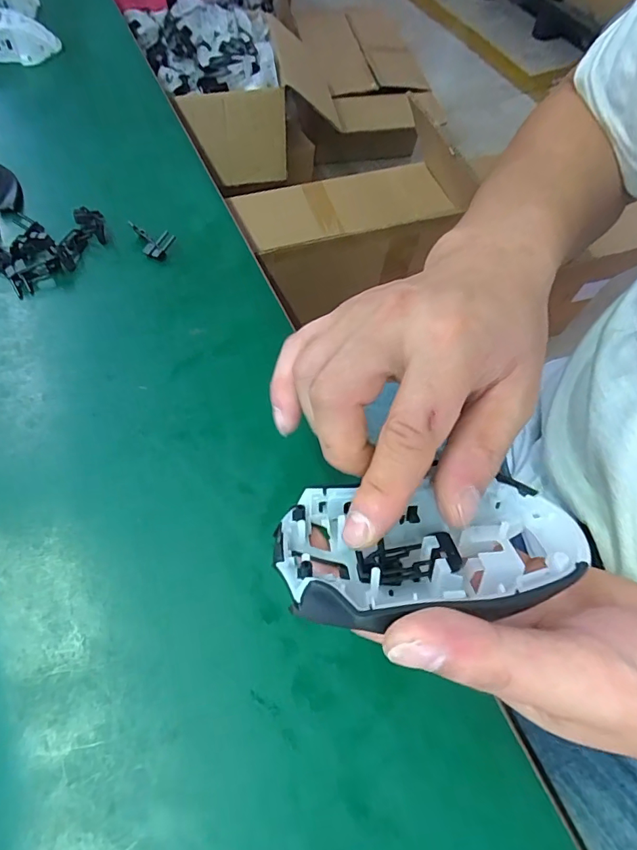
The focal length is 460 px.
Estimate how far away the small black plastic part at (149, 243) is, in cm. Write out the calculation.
Edges: (130, 226), (176, 237)
True size ~ 4.2 cm
Size in pixels = sqrt((176 - 130)**2 + (237 - 226)**2) = 47 px
Depth = focal length * true size / size in pixels = 460 * 4.2 / 47 = 41.1 cm
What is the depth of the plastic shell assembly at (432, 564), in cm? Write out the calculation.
Edges: (274, 566), (593, 546)
True size ~ 13.1 cm
Size in pixels = sqrt((593 - 274)**2 + (566 - 546)**2) = 320 px
Depth = focal length * true size / size in pixels = 460 * 13.1 / 320 = 18.8 cm
